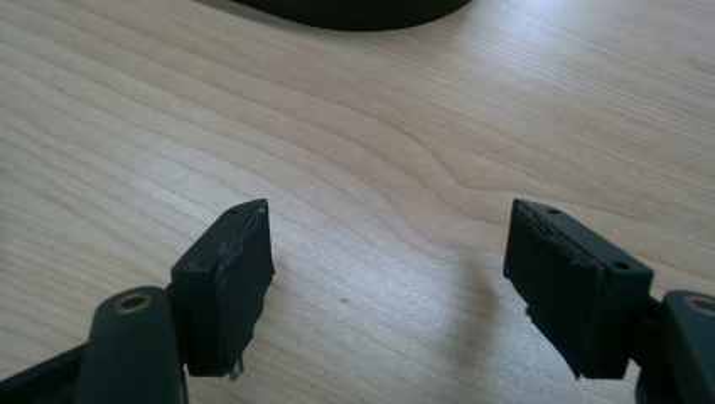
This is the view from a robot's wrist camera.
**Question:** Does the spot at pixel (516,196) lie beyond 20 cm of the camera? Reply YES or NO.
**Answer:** NO

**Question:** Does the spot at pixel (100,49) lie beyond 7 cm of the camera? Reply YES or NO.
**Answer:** YES

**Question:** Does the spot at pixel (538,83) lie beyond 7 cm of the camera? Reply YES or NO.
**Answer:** YES

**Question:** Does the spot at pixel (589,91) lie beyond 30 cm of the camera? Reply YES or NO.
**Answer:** NO

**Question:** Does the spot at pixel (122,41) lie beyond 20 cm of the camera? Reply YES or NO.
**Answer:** NO

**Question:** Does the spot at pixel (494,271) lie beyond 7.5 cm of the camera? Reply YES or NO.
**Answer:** YES

